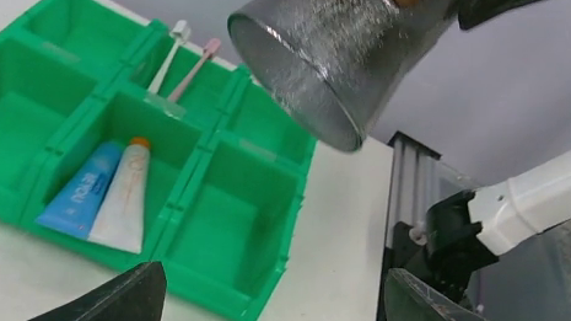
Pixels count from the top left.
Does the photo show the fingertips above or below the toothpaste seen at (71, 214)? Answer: Below
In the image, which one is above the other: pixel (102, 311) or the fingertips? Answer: The fingertips
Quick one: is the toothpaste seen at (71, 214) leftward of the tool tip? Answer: Yep
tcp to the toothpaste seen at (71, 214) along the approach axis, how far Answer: Approximately 19.8 cm
